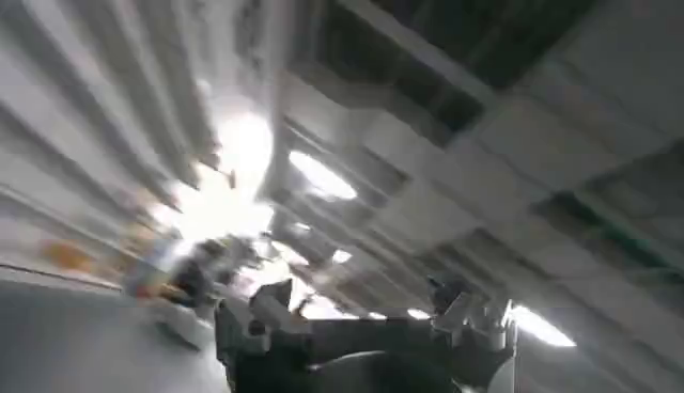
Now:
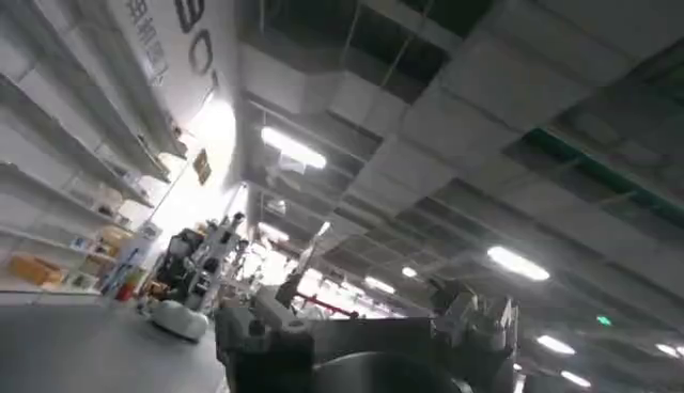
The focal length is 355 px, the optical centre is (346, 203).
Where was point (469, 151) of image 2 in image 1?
[495, 203]
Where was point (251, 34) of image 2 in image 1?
[299, 65]
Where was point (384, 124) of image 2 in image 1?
[413, 165]
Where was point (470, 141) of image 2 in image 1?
[497, 193]
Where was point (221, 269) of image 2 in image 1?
[234, 282]
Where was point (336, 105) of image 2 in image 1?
[369, 140]
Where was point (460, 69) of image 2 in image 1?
[494, 124]
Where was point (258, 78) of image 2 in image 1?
[299, 106]
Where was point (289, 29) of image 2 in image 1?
[335, 65]
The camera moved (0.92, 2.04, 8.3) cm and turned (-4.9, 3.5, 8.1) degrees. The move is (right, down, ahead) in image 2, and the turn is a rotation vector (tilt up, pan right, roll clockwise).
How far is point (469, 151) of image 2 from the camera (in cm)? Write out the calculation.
Match in image 1: (495, 203)
Lens distortion: small
With the camera's turn undone = (495, 203) rotated by (4.9, -3.5, -8.1) degrees = (467, 154)
Parallax in y = 154 - 151 = 3 px, too small to triangulate
Depth ≈ 432.6 cm
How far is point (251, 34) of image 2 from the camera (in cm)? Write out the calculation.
Match in image 1: (299, 65)
Lens distortion: small
With the camera's turn undone = (299, 65) rotated by (4.9, -3.5, -8.1) degrees = (252, 37)
Parallax in y = 37 - 34 = 3 px, too small to triangulate
Depth ≈ 476.8 cm
